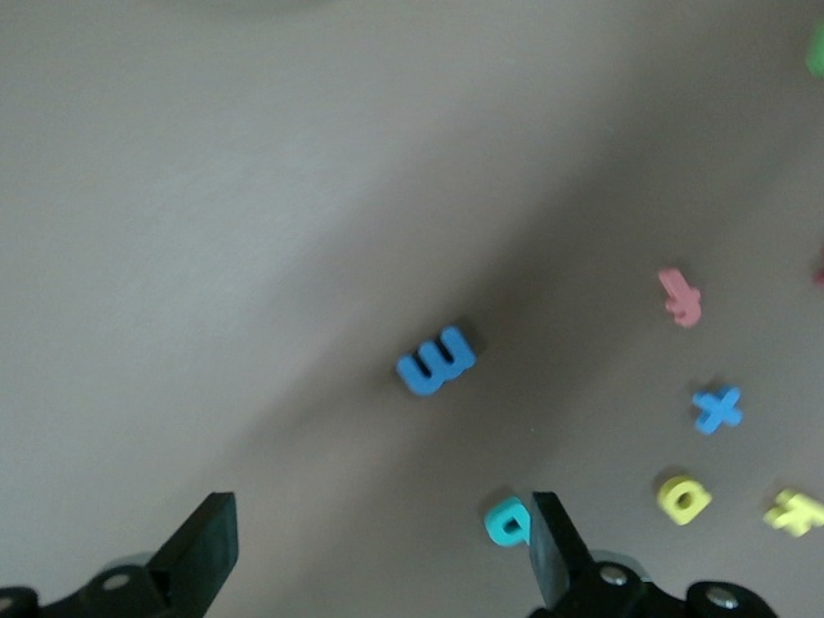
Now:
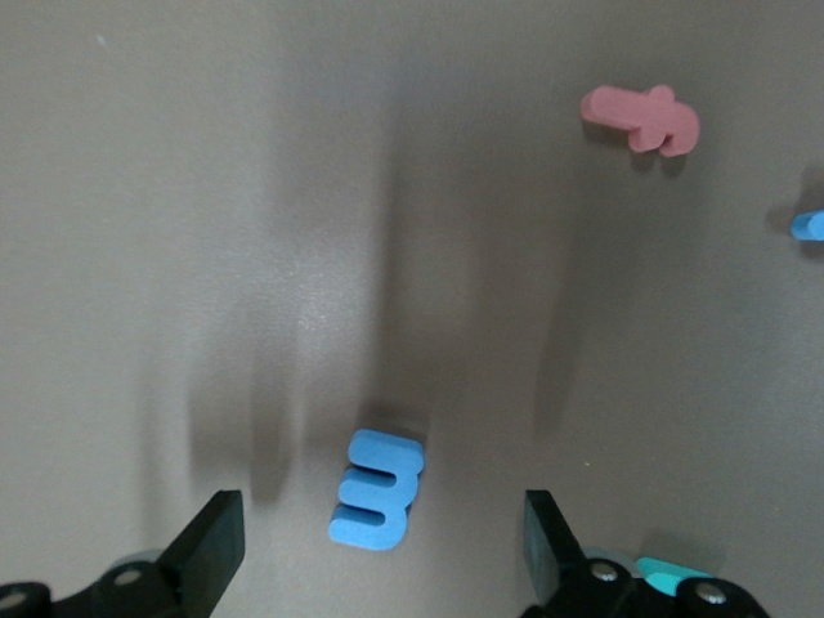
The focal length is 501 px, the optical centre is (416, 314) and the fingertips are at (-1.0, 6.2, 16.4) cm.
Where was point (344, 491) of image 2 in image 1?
[422, 347]
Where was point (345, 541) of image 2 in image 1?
[401, 373]
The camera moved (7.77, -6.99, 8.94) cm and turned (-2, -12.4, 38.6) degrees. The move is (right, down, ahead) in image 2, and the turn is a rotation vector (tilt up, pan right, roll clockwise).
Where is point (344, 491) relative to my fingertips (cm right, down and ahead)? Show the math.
In image 1: (422, 347)
Lens distortion: small
With the camera's turn undone = (422, 347) rotated by (2, 12.4, -38.6) degrees = (538, 284)
Shift in y = 284 − 491 = -207 px
Pixels from centre = 284 − 314 = -30 px
Depth = (focal length × move down − pixels from centre × move ahead) / shift = (501 × (-6.99) − (-30) × 8.94) / (-207) = (-3501.99 − (-268.2)) / (-207) = -3233.79 / (-207) = 15.6 cm
Right of the camera = (x − centre x) × depth / focal length = (344 − 416) × 15.6 / 501 = -2.2 cm
Down from the camera = (y − centre y) × depth / focal length = (491 − 314) × 15.6 / 501 = 5.5 cm
Offset = (right, down, depth) − fingertips = (-2.2, 5.5, 15.6) − (-1.0, 6.2, 16.4) = (-1.2, -0.7, -0.8) cm
Is that point where the fingertips would close? yes
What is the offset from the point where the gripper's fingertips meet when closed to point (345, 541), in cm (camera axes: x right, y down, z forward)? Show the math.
In image 1: (401, 373)
Lens distortion: small
With the camera's turn undone = (401, 373) rotated by (2, 12.4, -38.6) degrees = (538, 318)
Shift in y = 318 − 541 = -223 px
Pixels from centre = 318 − 314 = 4 px
Depth = (focal length × move down − pixels from centre × move ahead) / shift = (501 × (-6.99) − 4 × 8.94) / (-223) = (-3501.99 − 35.76) / (-223) = -3537.75 / (-223) = 15.9 cm
Right of the camera = (x − centre x) × depth / focal length = (345 − 416) × 15.9 / 501 = -2.3 cm
Down from the camera = (y − centre y) × depth / focal length = (541 − 314) × 15.9 / 501 = 7.2 cm
Offset = (right, down, depth) − fingertips = (-2.3, 7.2, 15.9) − (-1.0, 6.2, 16.4) = (-1.3, 1.0, -0.5) cm
Is that point where the fingertips would close? yes
